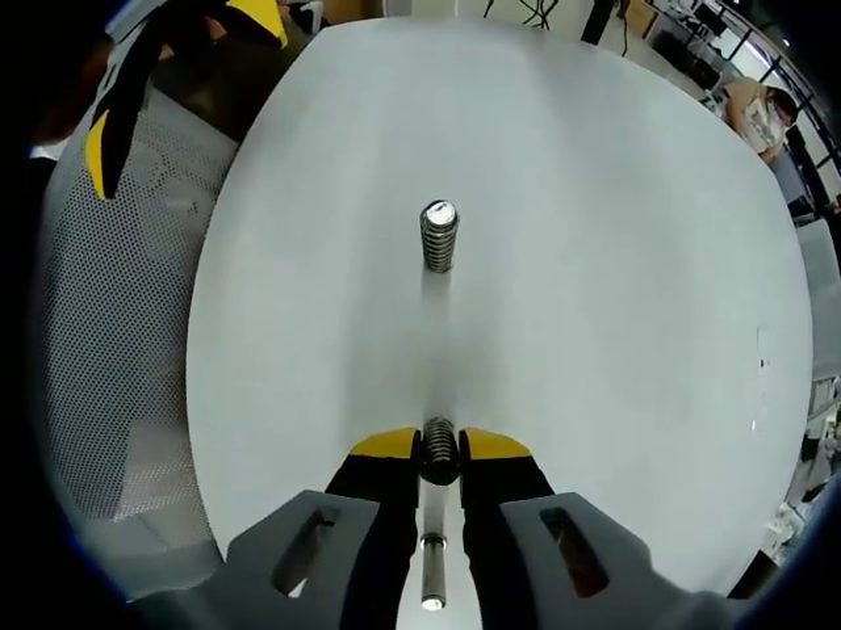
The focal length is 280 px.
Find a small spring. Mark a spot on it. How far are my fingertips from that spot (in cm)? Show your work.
Where the fingertips would meet: pixel (440, 437), depth ≈ 12.5 cm
Small spring: pixel (439, 217), depth ≈ 10.2 cm
Ahead = object depth - fingertip depth = 10.2 - 12.5 = -2.3 cm
Right of the fingertips ≈ -0.1 cm
Down from the fingertips ≈ -9.7 cm
Distance = √(ahead² + right² + down²) = √((-2.3)² + (-0.1)² + (-9.7)²) = 10.0 cm
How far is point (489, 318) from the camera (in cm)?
15.0
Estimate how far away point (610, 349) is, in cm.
14.7
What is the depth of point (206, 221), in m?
0.17
